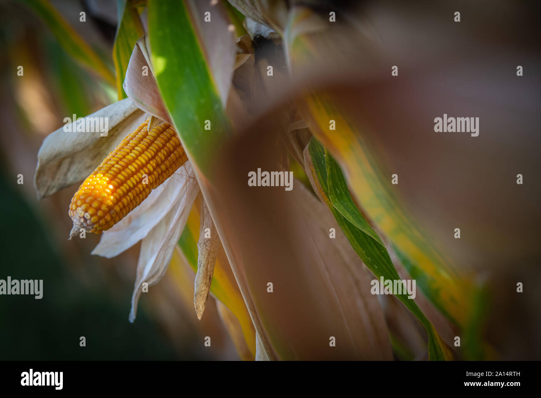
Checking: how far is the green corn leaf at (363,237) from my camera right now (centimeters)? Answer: ~54.7 cm
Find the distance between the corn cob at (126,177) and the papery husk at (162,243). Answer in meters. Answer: ~0.114 m
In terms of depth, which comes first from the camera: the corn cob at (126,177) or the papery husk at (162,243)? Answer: the corn cob
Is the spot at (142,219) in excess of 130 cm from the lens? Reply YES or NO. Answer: NO
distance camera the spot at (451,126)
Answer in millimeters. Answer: ~559 mm
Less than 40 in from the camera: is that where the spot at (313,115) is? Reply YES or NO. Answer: YES
